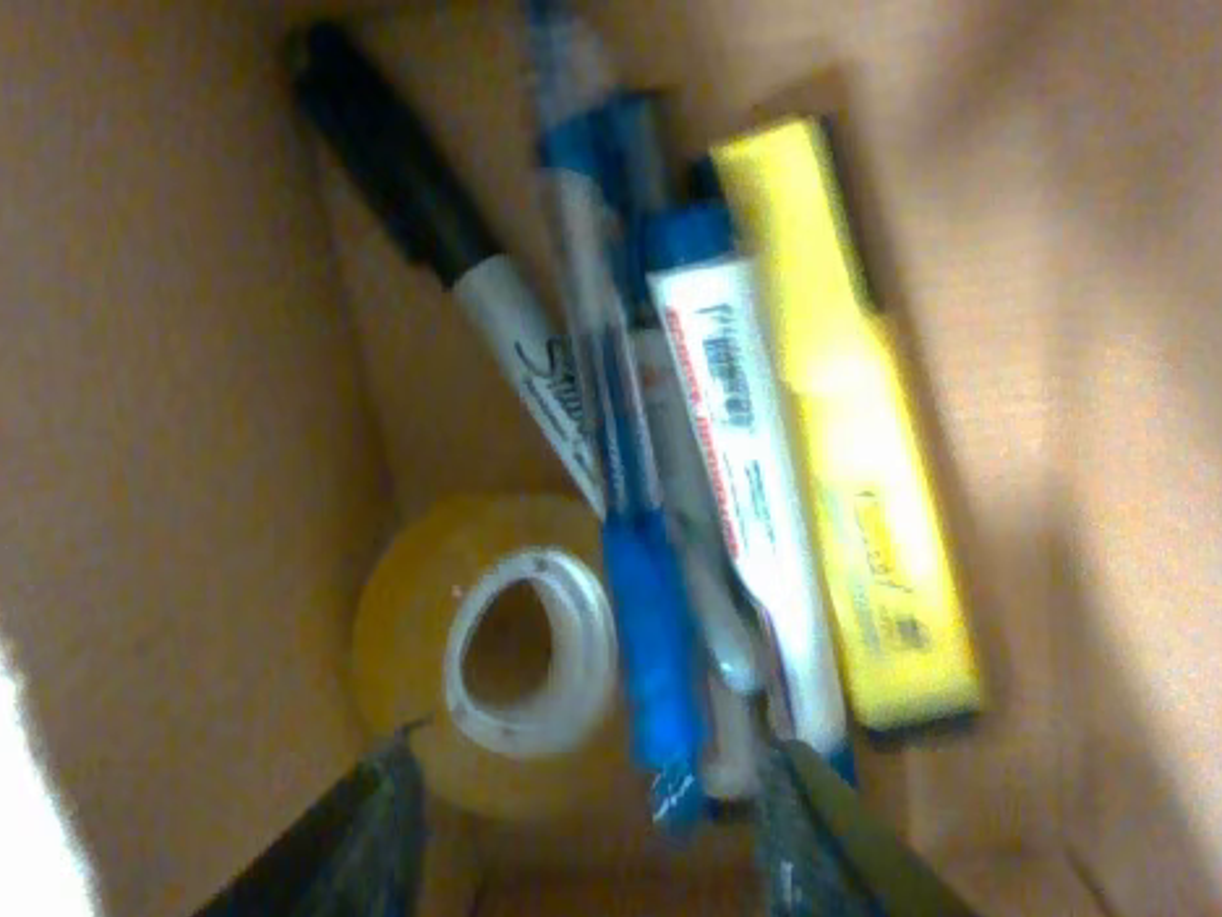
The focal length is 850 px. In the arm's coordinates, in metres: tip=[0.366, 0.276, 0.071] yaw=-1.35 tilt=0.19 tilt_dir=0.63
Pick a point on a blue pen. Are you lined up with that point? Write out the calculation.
Blue pen: pixel (643, 576)
Going straight down, the gripper lands at: (619, 598)
Gap right in the picture ≈ 0.004 m
Gap up in the picture ≈ 0.004 m
Picture right, in the arm's axes = (cos(yaw), sin(yaw)) = (cos(-1.35), sin(-1.35)) = (0.219, -0.976)
Picture up, in the arm's axes = (-sin(yaw), cos(yaw)) = (0.976, 0.219)
Move = gap right * picture right + gap up * picture up = 0.004 * (0.219, -0.976) + 0.004 * (0.976, 0.219) = (0.005, -0.003) m
New position = tip + move = (0.366, 0.276) + (0.005, -0.003) = (0.371, 0.273) m
Distance to move = sqrt(0.005^2 + (-0.003)^2) = 0.006 m
Lined up (within 0.02 m)? 0.006 < 0.02, so yes
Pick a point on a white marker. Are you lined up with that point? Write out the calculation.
White marker: pixel (735, 448)
Going straight down, the gripper lands at: (619, 598)
Gap right in the picture ≈ 0.018 m
Gap up in the picture ≈ 0.026 m
Picture right, in the arm's axes = (cos(yaw), sin(yaw)) = (cos(-1.35), sin(-1.35)) = (0.219, -0.976)
Picture up, in the arm's axes = (-sin(yaw), cos(yaw)) = (0.976, 0.219)
Move = gap right * picture right + gap up * picture up = 0.018 * (0.219, -0.976) + 0.026 * (0.976, 0.219) = (0.029, -0.012) m
New position = tip + move = (0.366, 0.276) + (0.029, -0.012) = (0.395, 0.264) m
Distance to move = sqrt(0.029^2 + (-0.012)^2) = 0.031 m
Lined up (within 0.02 m)? 0.031 >= 0.02, so no
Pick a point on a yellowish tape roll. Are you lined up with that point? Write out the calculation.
Yellowish tape roll: pixel (486, 651)
Going straight down, the gripper lands at: (619, 598)
Gap right in the picture ≈ -0.023 m
Gap up in the picture ≈ -0.012 m
Picture right, in the arm's axes = (cos(yaw), sin(yaw)) = (cos(-1.35), sin(-1.35)) = (0.219, -0.976)
Picture up, in the arm's axes = (-sin(yaw), cos(yaw)) = (0.976, 0.219)
Move = gap right * picture right + gap up * picture up = -0.023 * (0.219, -0.976) + (-0.012) * (0.976, 0.219) = (-0.017, 0.020) m
New position = tip + move = (0.366, 0.276) + (-0.017, 0.020) = (0.349, 0.296) m
Distance to move = sqrt((-0.017)^2 + 0.020^2) = 0.026 m
Lined up (within 0.02 m)? 0.026 >= 0.02, so no
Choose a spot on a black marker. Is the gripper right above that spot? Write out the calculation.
Black marker: pixel (421, 194)
Going straight down, the gripper lands at: (619, 598)
Gap right in the picture ≈ -0.036 m
Gap up in the picture ≈ 0.067 m
Picture right, in the arm's axes = (cos(yaw), sin(yaw)) = (cos(-1.35), sin(-1.35)) = (0.219, -0.976)
Picture up, in the arm's axes = (-sin(yaw), cos(yaw)) = (0.976, 0.219)
Move = gap right * picture right + gap up * picture up = -0.036 * (0.219, -0.976) + 0.067 * (0.976, 0.219) = (0.058, 0.050) m
New position = tip + move = (0.366, 0.276) + (0.058, 0.050) = (0.424, 0.326) m
Distance to move = sqrt(0.058^2 + 0.050^2) = 0.077 m
Lined up (within 0.02 m)? 0.077 >= 0.02, so no
